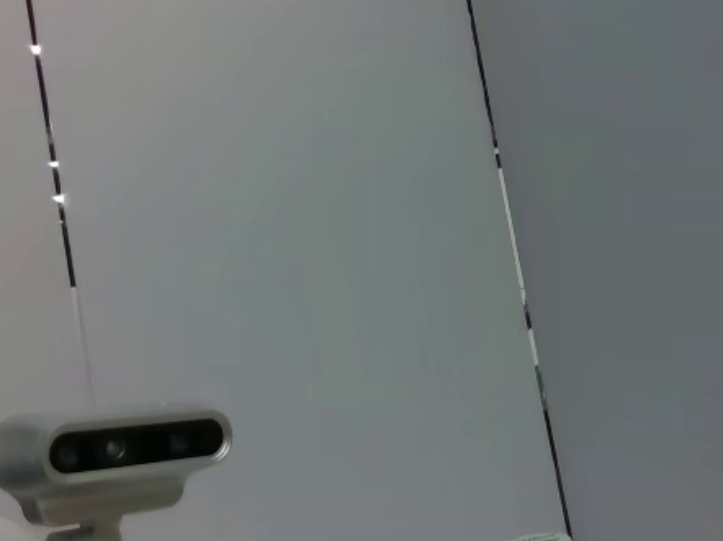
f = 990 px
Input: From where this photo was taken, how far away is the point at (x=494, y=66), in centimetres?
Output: 93.2 cm
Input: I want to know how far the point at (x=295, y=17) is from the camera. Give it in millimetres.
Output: 908 mm
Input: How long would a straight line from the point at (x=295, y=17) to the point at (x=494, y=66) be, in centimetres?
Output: 19.2 cm
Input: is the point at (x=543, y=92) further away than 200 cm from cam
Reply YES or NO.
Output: NO
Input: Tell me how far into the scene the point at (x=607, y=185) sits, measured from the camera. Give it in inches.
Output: 31.0 in
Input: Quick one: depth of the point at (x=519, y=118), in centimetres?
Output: 90.4 cm
